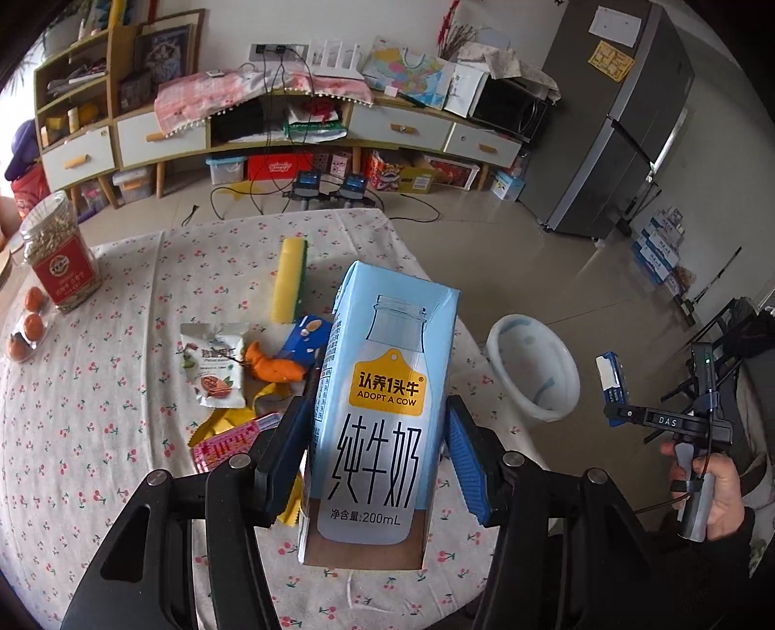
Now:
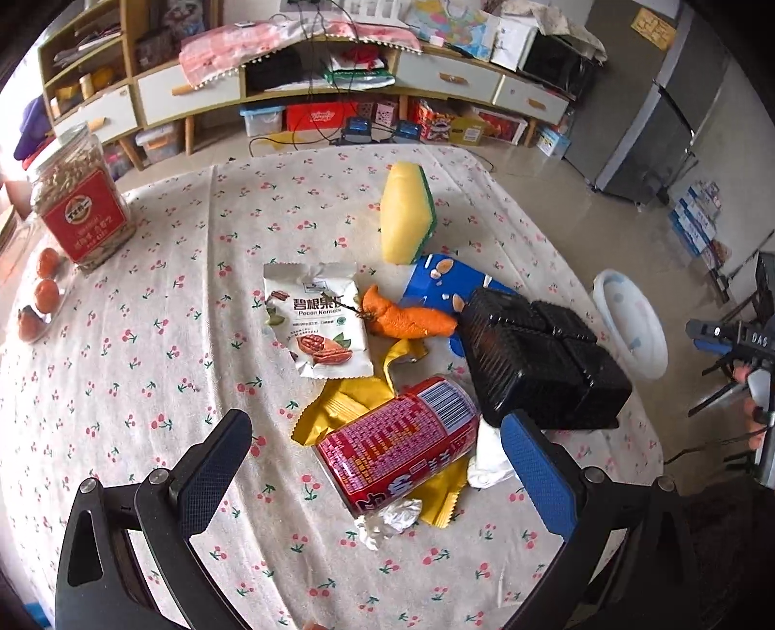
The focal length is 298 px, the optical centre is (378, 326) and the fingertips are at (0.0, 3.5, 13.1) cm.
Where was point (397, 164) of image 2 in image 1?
[287, 240]
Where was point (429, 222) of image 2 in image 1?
[296, 292]
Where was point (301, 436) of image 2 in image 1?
[193, 444]
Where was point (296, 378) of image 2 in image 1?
[197, 406]
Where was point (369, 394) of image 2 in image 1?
[240, 420]
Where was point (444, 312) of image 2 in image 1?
[300, 363]
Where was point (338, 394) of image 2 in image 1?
[222, 419]
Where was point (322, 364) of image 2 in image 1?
[212, 397]
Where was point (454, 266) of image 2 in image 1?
[321, 326]
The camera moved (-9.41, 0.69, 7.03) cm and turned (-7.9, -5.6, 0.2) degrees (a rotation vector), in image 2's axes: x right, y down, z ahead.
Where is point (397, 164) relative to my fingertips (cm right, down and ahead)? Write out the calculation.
Match in image 1: (287, 240)
Lens distortion: too large to triangulate
Estimated depth ≈ 24.8 cm
Right of the camera ≈ 1.8 cm
Down from the camera ≈ -15.2 cm
From the fingertips = (right, down, depth) − fingertips = (1.8, -15.2, 24.8) − (0.0, 3.5, 13.1) = (1.8, -18.7, 11.7) cm
Would closing now pinch that exact spot? no
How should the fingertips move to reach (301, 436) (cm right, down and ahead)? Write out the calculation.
Match in image 1: (193, 444)
Lens distortion: too large to triangulate
Estimated depth ≈ 17.3 cm
Right of the camera ≈ -4.8 cm
Down from the camera ≈ 6.8 cm
From the fingertips = (right, down, depth) − fingertips = (-4.8, 6.8, 17.3) − (0.0, 3.5, 13.1) = (-4.8, 3.3, 4.2) cm
Would closing now pinch that exact spot? no
